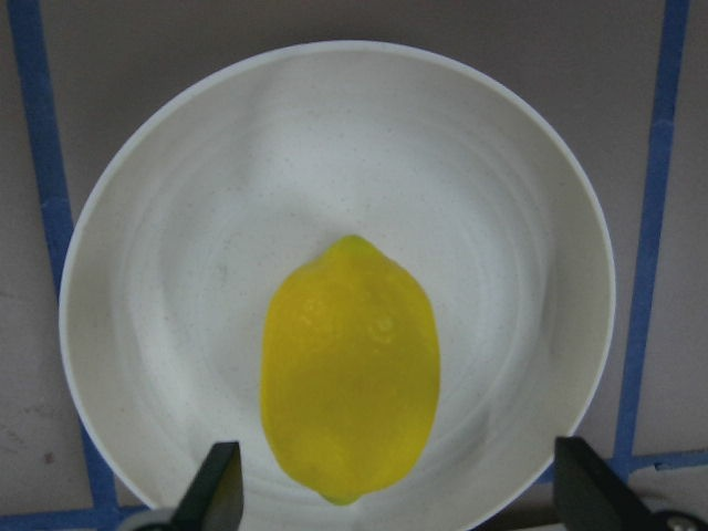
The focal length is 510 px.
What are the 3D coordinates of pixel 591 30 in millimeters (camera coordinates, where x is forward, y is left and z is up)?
(191, -87, 87)

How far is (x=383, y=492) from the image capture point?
0.727 feet

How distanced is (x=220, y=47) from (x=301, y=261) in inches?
3.17

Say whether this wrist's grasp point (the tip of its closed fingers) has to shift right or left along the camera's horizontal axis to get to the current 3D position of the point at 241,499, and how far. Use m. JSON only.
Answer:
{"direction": "left", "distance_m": 0.045}

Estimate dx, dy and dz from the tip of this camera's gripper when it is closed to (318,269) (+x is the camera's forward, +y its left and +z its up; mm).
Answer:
(4, 24, 56)

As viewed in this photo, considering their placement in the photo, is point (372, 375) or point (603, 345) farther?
point (603, 345)

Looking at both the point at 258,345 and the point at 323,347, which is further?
the point at 258,345

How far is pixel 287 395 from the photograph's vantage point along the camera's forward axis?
0.157 metres

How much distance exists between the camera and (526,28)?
0.187m

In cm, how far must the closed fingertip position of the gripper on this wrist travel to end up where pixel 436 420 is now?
6.6

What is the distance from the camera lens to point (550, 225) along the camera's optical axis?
19.6 centimetres

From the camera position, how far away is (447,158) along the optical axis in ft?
0.626

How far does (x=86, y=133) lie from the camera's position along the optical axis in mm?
179

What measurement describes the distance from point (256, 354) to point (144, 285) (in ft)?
0.163

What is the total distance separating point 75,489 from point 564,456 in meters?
0.195

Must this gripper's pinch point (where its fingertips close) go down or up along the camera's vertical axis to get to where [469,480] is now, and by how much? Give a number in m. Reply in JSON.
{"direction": "down", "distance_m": 0.033}

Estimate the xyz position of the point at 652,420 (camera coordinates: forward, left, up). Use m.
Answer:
(0.244, -0.141, -0.074)

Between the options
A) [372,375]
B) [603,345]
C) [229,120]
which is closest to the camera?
[372,375]

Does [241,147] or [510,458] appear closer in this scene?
[241,147]

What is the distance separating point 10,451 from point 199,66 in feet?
0.560

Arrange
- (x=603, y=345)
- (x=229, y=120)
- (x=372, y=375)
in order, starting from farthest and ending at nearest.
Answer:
(x=603, y=345)
(x=229, y=120)
(x=372, y=375)

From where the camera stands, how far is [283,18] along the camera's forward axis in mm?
176

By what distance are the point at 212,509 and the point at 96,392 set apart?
8.8cm

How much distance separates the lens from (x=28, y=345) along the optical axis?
19.7cm

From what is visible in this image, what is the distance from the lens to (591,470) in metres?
0.123

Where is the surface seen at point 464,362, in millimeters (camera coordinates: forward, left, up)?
(217, -45, -41)

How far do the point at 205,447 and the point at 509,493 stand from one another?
0.408 ft
